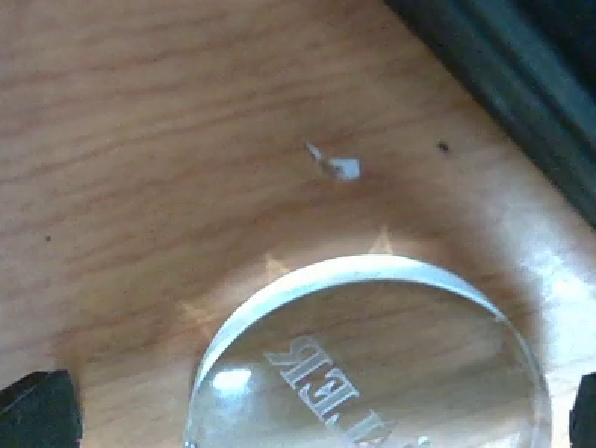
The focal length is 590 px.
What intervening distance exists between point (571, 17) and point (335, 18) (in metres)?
0.033

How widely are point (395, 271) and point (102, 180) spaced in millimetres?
48

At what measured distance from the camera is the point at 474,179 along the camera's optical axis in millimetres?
95

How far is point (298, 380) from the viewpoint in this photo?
0.103 m

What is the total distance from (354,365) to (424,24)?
0.188 ft

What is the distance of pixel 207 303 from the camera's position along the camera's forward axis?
3.88 inches

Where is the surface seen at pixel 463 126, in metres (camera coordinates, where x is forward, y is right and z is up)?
(0.092, 0.026, 0.015)

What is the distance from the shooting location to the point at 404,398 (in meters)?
0.106

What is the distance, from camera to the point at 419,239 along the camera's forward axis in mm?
97

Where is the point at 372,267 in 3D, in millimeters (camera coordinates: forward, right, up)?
(97, 12, -7)

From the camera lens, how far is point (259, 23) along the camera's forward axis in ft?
0.282

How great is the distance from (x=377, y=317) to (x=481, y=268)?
0.064ft

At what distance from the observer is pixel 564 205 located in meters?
0.097

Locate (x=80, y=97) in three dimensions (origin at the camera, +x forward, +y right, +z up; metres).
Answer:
(0.088, -0.032, 0.019)

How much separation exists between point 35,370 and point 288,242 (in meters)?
0.047

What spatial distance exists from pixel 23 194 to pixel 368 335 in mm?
60

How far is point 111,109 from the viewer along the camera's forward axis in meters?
0.089

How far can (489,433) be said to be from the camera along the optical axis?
109 millimetres
